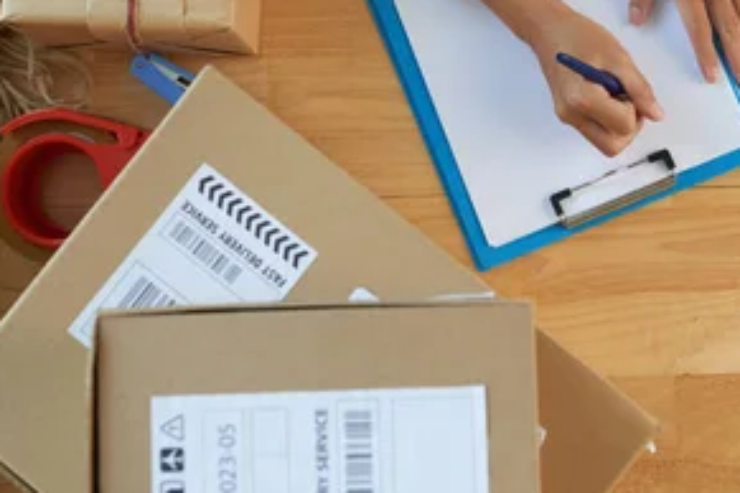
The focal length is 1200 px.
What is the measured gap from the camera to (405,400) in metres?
0.42

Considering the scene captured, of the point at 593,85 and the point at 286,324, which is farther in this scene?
the point at 593,85

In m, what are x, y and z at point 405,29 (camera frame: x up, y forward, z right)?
(0.14, 0.78, 0.02)

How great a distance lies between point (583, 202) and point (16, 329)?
0.35 meters

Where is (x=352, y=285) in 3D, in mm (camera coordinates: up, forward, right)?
(-19, 580, -8)

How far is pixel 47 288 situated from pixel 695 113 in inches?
16.4

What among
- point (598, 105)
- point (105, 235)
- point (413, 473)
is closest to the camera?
point (413, 473)

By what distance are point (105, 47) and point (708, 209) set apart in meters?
0.40

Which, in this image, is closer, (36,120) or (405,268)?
(405,268)

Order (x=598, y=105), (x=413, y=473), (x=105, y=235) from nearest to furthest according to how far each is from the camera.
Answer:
(x=413, y=473), (x=105, y=235), (x=598, y=105)

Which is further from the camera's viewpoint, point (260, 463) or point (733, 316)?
point (733, 316)

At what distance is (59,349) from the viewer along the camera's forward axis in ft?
1.93

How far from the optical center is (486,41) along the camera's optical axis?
0.77 meters

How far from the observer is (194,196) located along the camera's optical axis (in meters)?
0.59

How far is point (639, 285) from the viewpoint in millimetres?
767

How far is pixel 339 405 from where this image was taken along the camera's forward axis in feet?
1.37

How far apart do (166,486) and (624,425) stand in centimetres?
26

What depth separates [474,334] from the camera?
414 millimetres

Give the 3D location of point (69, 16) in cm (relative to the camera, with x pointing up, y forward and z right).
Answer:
(13, 68, -17)

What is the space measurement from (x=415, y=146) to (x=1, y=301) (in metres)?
0.28

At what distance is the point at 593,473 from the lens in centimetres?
60

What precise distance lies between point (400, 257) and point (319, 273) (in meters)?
0.04

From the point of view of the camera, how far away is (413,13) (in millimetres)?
779
